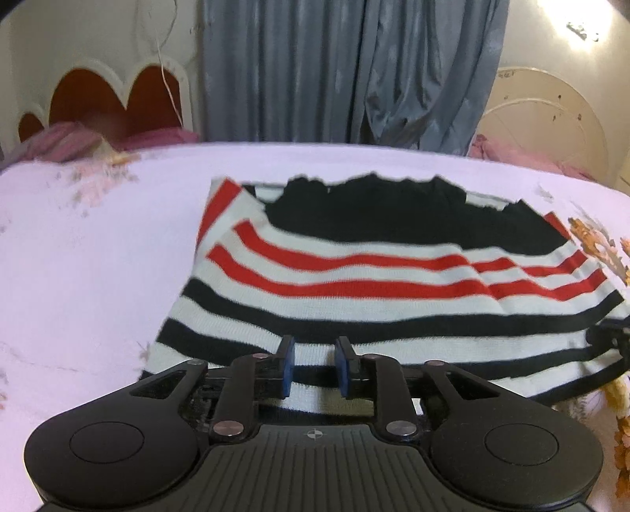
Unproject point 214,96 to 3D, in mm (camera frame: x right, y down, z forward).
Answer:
(-488, -861, 1192)

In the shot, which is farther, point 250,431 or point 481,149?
point 481,149

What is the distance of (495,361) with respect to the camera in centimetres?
15.4

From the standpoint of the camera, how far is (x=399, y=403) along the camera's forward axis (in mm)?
73

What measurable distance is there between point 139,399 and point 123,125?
1.73 metres

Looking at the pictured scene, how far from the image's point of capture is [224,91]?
3.876 ft

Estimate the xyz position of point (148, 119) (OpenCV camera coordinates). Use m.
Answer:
(-0.875, -0.812, 1.226)

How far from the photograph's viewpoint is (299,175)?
381 mm

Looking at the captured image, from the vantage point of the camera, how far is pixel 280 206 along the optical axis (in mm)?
295

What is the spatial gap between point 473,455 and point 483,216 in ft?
1.12

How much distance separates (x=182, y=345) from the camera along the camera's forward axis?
0.14 meters

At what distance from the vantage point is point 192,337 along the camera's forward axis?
150 millimetres

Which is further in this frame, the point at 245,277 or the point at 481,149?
the point at 481,149

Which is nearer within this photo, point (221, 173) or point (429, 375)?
point (429, 375)

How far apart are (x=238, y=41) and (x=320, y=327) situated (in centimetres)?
143.0

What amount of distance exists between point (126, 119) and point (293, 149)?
1374mm

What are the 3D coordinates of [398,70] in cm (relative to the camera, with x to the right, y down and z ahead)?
(40.1, -96.6, 112.2)

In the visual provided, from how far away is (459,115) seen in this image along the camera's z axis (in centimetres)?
116.6

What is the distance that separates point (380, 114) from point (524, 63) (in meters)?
0.98

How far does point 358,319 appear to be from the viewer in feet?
0.58

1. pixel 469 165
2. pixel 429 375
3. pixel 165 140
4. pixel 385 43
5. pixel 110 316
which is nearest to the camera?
pixel 429 375

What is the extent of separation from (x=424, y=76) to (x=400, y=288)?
1.32m

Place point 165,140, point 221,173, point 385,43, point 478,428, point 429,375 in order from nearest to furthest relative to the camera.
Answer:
1. point 478,428
2. point 429,375
3. point 221,173
4. point 385,43
5. point 165,140
